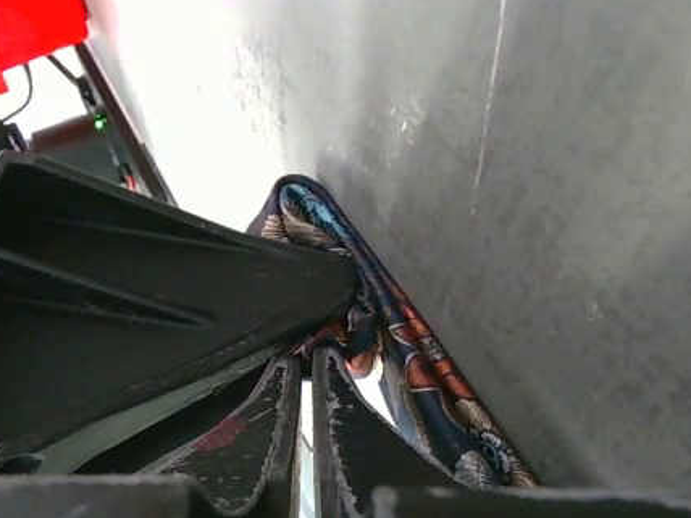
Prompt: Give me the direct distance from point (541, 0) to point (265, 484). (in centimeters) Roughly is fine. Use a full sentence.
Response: The distance of point (541, 0) from point (265, 484) is about 6 centimeters.

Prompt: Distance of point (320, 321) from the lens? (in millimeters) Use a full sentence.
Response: Relative to the camera, point (320, 321) sits at a depth of 135 millimeters.

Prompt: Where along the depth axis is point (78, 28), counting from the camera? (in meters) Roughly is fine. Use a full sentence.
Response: The distance from the camera to point (78, 28) is 0.42 meters.

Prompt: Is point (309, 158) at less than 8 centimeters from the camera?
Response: No.

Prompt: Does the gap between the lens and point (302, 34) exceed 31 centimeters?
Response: No.

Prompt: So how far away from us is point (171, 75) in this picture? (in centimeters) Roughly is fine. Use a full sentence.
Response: In camera coordinates, point (171, 75) has a depth of 26 centimeters.

